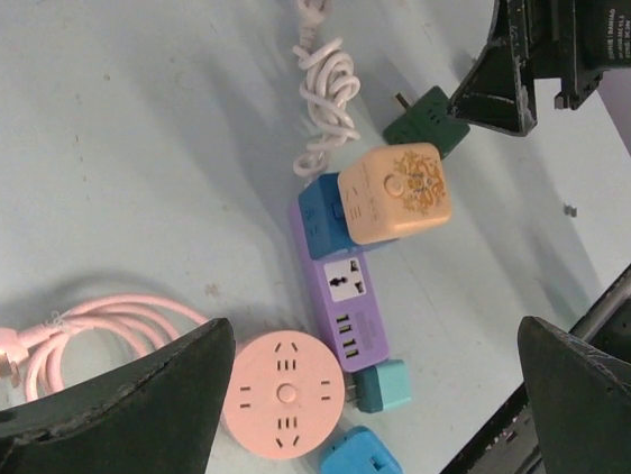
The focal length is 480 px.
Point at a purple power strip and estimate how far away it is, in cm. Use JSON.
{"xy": [338, 275], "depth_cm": 42.0}
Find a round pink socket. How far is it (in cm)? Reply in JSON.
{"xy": [285, 398], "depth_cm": 38.2}
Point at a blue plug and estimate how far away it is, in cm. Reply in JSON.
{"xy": [360, 471], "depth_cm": 40.9}
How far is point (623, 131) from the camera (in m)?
0.76
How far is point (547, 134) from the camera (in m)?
0.62
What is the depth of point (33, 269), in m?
0.34
